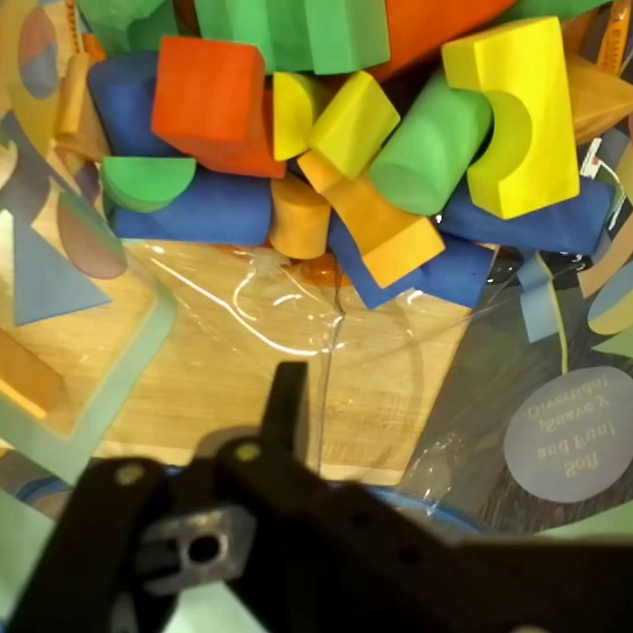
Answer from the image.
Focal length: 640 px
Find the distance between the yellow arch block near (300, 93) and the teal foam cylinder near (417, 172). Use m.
~0.061 meters.
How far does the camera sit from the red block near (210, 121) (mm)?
~244 millimeters.
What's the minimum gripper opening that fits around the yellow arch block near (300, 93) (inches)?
~0.8 inches.
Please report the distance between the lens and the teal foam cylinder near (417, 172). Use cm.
~29.0 centimeters.
